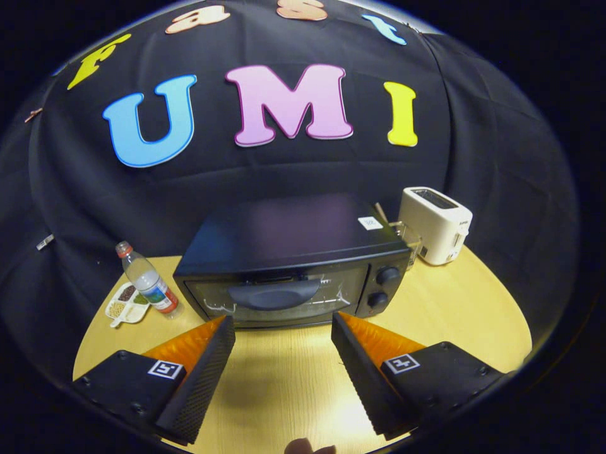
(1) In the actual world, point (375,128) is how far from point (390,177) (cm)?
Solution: 17.0 cm
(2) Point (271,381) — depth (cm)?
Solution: 19.7 cm
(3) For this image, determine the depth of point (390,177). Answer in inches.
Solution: 21.3 in
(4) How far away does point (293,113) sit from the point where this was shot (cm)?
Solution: 40.7 cm
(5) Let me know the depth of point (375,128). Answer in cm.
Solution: 45.7 cm
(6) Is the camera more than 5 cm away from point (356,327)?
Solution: Yes
